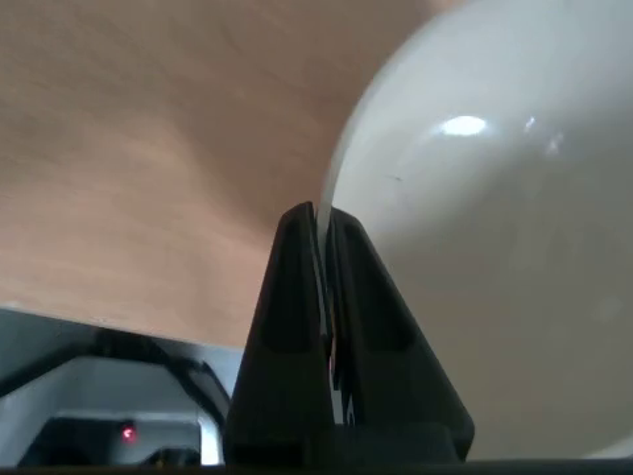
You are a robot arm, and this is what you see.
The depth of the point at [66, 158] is 11.0 centimetres.
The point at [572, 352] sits 18.6 centimetres from the camera.
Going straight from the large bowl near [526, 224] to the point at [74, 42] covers 18.9 centimetres.
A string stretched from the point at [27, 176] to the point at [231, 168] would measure 5.8 centimetres.
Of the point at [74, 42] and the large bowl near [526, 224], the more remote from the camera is the large bowl near [526, 224].
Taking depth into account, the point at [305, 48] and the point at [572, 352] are 16.4 centimetres apart.
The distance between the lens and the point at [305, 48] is 15.3 centimetres.
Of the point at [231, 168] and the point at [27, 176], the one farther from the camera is the point at [231, 168].
